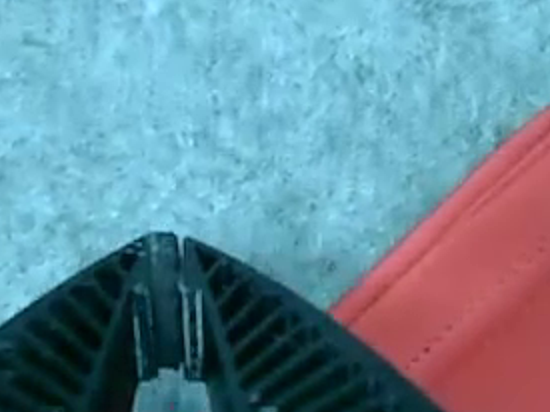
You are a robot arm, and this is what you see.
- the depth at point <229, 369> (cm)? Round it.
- 10 cm
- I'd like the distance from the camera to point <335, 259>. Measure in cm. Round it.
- 15 cm
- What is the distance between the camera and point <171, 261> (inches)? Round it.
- 5 in
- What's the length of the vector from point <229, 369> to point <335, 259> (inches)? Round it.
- 2 in
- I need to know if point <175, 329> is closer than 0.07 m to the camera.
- nope
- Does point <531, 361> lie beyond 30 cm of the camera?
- nope
